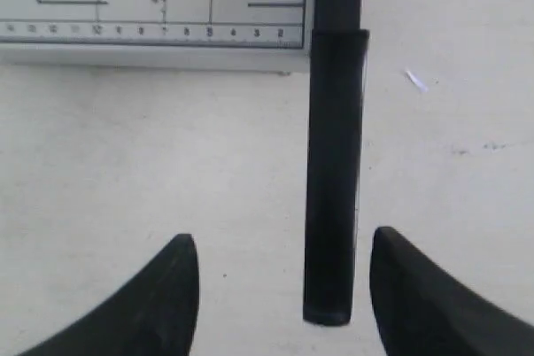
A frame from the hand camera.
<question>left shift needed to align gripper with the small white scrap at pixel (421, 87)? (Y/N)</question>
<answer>N</answer>
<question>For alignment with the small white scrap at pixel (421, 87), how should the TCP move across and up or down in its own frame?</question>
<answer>Shift 7.1 centimeters right and 2.2 centimeters up.</answer>
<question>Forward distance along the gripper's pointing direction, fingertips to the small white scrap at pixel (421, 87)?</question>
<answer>Looks like 10.9 centimeters.</answer>
